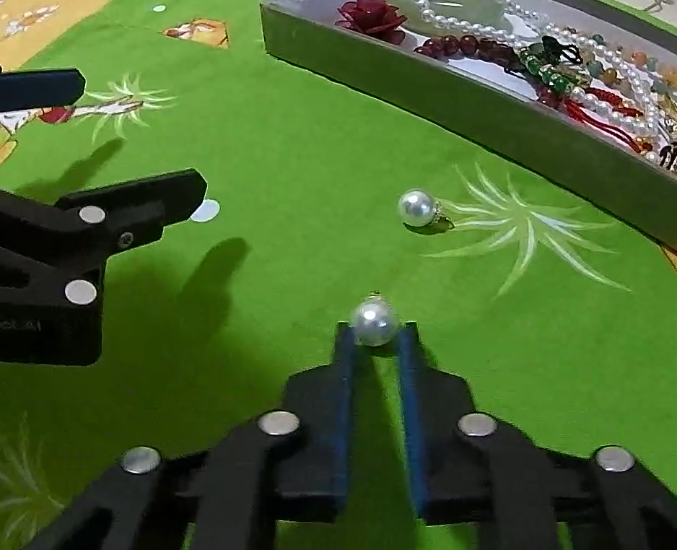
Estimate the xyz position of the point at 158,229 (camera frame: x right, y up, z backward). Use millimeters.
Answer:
(-53, 12, -123)

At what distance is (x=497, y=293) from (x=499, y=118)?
0.073m

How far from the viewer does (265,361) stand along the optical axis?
0.436 feet

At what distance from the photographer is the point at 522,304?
137mm

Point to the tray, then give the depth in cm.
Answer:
(551, 146), 15.3 cm

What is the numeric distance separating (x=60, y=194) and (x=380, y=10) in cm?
19.4

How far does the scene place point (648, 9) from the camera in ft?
2.119

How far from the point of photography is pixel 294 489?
2.72 inches

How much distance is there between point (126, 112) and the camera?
21.5 cm

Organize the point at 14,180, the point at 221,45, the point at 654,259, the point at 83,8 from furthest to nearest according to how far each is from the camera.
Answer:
the point at 83,8 → the point at 221,45 → the point at 14,180 → the point at 654,259

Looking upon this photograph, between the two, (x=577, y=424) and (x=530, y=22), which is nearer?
(x=577, y=424)

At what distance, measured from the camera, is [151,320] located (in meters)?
0.144

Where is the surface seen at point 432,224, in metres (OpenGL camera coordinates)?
(0.034, 0.018, -0.157)

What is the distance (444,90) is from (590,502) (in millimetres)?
160

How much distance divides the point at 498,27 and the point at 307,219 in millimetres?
199

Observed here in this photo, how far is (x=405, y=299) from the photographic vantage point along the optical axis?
0.465ft

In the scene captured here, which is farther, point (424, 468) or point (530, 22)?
point (530, 22)

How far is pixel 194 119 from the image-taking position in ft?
0.671
